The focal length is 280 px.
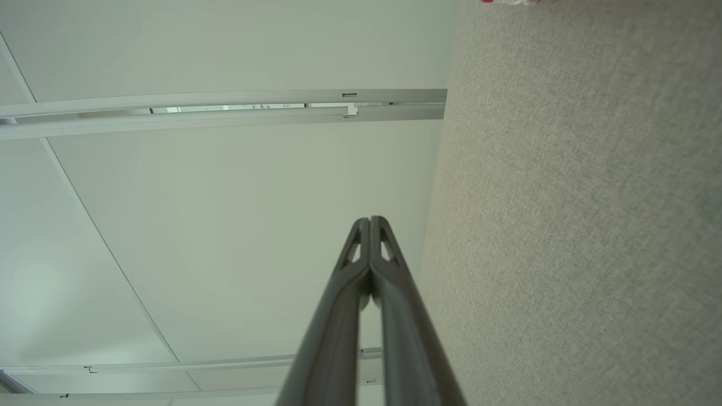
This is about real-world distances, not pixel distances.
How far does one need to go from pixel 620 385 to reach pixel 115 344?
1414 mm

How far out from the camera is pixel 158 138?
654 millimetres

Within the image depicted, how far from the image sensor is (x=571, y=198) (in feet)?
0.501

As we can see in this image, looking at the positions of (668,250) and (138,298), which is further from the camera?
(138,298)

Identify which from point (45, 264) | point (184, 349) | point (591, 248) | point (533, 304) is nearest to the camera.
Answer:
point (591, 248)

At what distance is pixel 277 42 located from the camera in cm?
57.8

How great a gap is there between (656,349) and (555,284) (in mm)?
57

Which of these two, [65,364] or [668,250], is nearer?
[668,250]

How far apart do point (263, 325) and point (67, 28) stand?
960 mm

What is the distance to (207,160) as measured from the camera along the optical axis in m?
0.690

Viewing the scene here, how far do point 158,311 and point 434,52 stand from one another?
1140mm

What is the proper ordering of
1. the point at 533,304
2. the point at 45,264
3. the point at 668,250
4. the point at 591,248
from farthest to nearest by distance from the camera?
1. the point at 45,264
2. the point at 533,304
3. the point at 591,248
4. the point at 668,250

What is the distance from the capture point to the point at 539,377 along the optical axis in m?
0.186

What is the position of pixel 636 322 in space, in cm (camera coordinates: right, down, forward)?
(12.4, 5.4, 12.1)

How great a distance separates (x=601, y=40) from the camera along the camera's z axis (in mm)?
130

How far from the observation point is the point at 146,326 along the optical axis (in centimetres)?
95.3

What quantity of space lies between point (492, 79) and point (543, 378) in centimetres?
22.6

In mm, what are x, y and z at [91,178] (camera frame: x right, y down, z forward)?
(-687, -63, 691)

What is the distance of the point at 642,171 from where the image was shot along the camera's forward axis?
115mm

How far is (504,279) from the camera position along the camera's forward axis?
22.2cm

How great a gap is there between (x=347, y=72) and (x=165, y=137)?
1.489ft

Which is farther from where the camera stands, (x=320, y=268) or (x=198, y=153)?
(x=320, y=268)

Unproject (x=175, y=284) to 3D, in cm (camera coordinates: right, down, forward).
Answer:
(-58.8, 25.8, 87.7)
